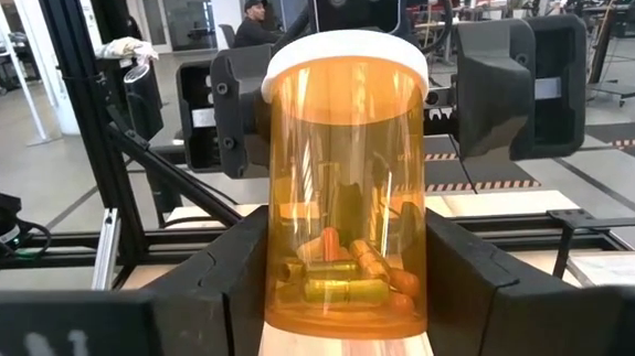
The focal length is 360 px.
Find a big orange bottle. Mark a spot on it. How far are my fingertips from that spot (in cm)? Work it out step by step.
Where the fingertips would meet: at (335, 220), depth ≈ 10.9 cm
Big orange bottle: at (347, 184), depth ≈ 8.5 cm
Forward = object depth − fingertip depth = 8.5 − 10.9 = -2.4 cm
Right of the fingertips ≈ 0.0 cm
Down from the fingertips ≈ -1.2 cm
Distance = √(forward² + right² + down²) = √((-2.4)² + 0.0² + (-1.2)²) = 2.7 cm
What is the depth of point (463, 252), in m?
0.073
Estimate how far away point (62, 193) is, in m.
2.690
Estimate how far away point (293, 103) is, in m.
0.093
